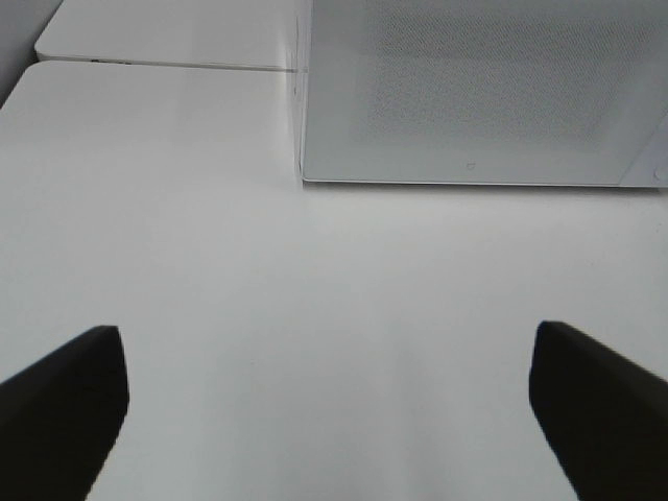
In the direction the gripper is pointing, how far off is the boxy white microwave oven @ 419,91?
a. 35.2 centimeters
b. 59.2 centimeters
a.

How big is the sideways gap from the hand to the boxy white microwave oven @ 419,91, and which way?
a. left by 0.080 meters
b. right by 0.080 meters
b.

